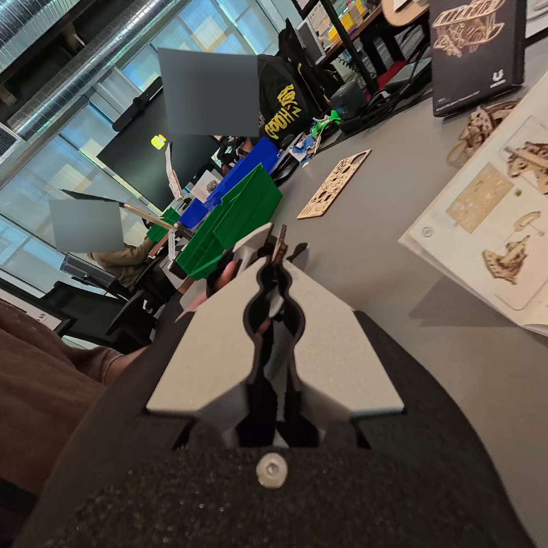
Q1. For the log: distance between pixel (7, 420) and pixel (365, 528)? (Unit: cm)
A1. 28.6 cm

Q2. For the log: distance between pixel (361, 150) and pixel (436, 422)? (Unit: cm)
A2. 57.8 cm

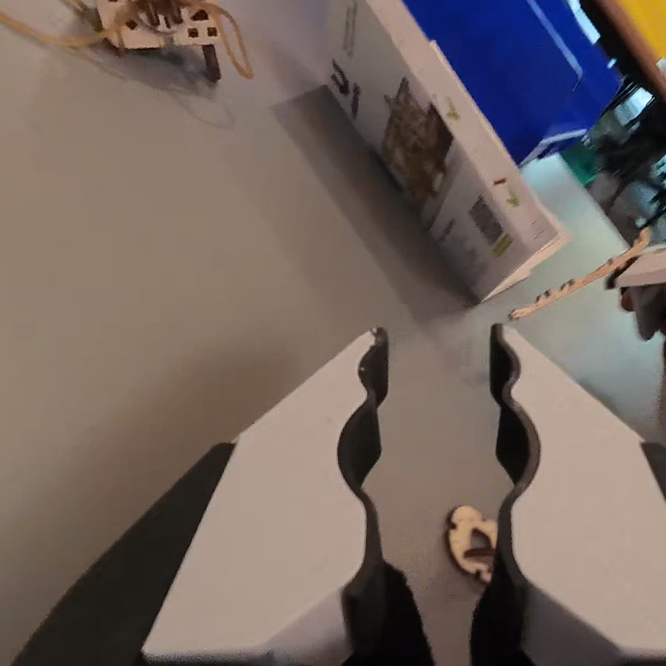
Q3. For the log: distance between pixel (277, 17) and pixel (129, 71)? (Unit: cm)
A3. 14.7 cm

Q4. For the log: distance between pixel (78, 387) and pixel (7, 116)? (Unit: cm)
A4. 9.8 cm

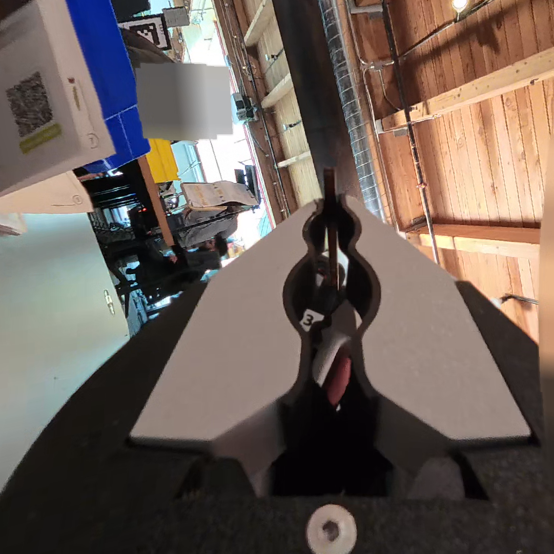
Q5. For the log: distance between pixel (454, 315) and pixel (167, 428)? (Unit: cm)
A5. 5.8 cm

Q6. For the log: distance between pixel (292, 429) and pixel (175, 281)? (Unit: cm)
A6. 408.9 cm

